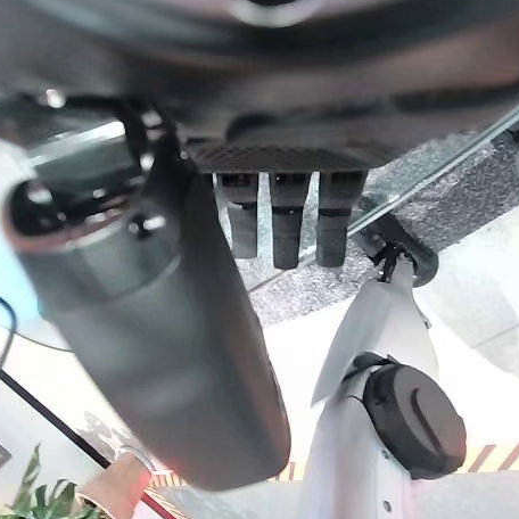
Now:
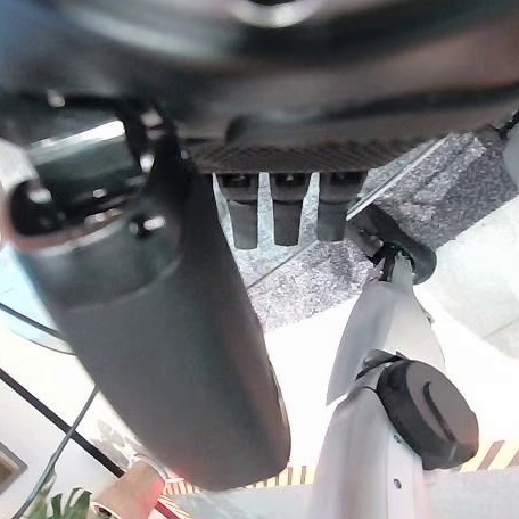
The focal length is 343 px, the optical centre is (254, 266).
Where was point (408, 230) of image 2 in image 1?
[411, 231]
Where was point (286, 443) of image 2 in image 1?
on the gripper
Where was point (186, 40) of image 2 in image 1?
moved
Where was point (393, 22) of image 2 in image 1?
on the gripper
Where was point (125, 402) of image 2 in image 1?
on the gripper
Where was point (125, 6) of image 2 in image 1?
on the gripper
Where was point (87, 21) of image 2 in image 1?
on the gripper
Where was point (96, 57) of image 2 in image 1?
on the gripper
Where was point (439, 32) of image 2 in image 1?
on the gripper
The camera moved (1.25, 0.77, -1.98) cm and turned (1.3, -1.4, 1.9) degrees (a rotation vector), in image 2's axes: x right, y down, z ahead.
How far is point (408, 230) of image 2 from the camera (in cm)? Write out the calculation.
Match in image 1: (411, 231)
Lens distortion: small
Corrected for the turn = (411, 231) rotated by (-1.3, 1.4, -1.9) degrees = (420, 233)
Disparity in x = 420 - 408 = 12 px
Pixels from centre = 420 - 254 = 166 px
Depth = (focal length × move right - pixels from centre × move ahead) / disparity = (343 × 1.25 - 166 × (-1.98)) / 12 = (428.75 - (-328.68)) / 12 = 757.43 / 12 = 63.1 cm
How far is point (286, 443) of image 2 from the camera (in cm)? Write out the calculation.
Match in image 1: it moves with the camera, so can't triangulate
Depth by eye ≈ 8.8 cm
